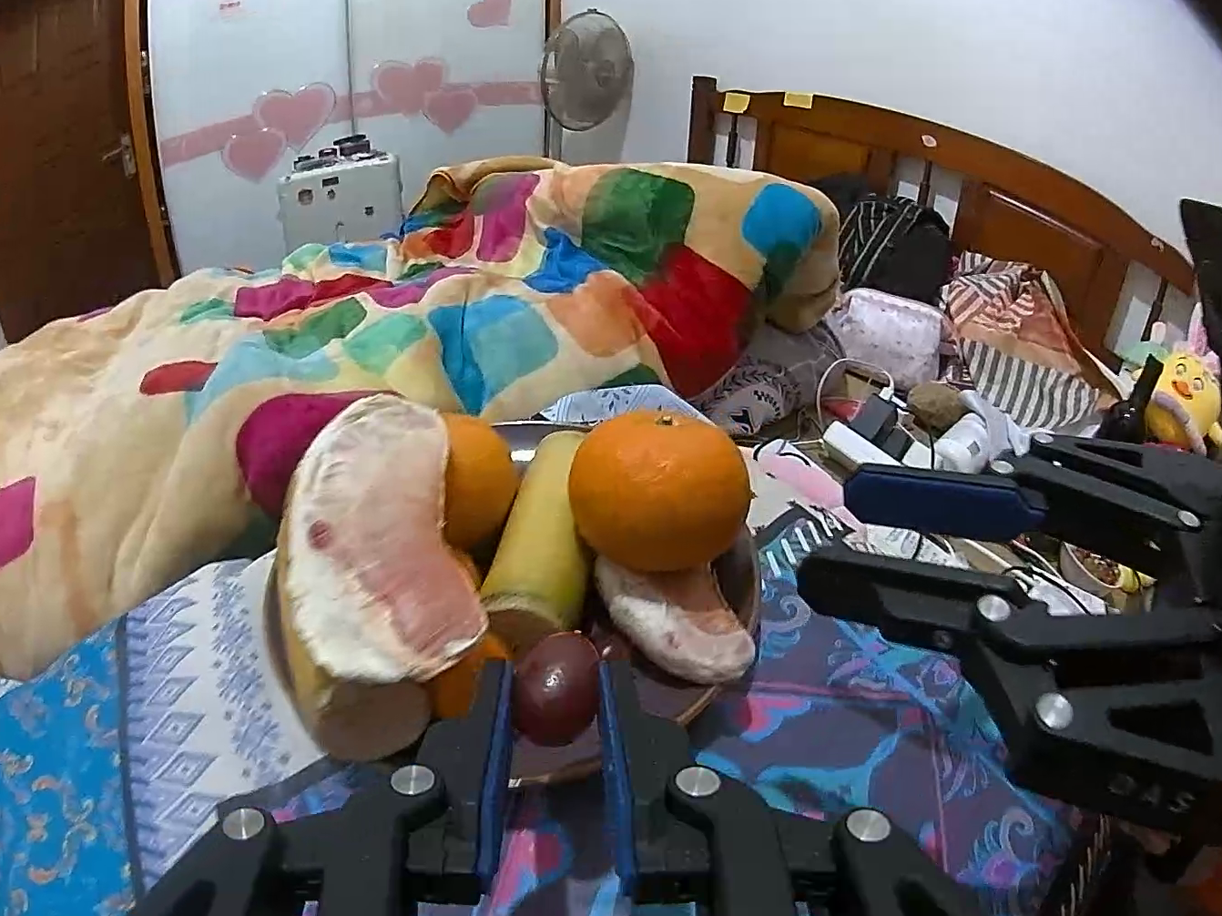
Input: For my lab report, what is the width of the large orange at <656, 482>? Measure in inches. Roughly is fine. Tell me briefly.
Output: The large orange at <656, 482>: about 2 inches.
Input: closer one? the multicoloured quilt at <115, 452> / the large orange at <656, 482>
Answer in a sentence.
Output: I'd say the large orange.
Input: camera to the pale pomelo segment at <677, 617> distance pls
Measure in inches. Roughly is fine. Tell me briefly.
Output: Roughly 7 inches from the viewpoint.
